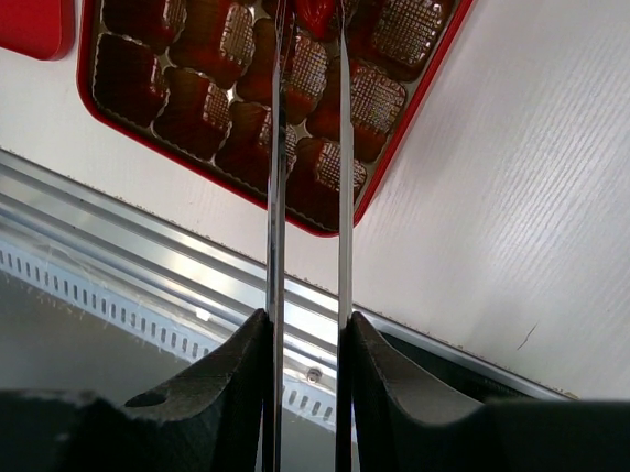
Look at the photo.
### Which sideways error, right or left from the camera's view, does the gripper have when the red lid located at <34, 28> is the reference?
right

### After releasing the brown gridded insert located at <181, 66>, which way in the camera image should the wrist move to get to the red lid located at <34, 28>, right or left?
left

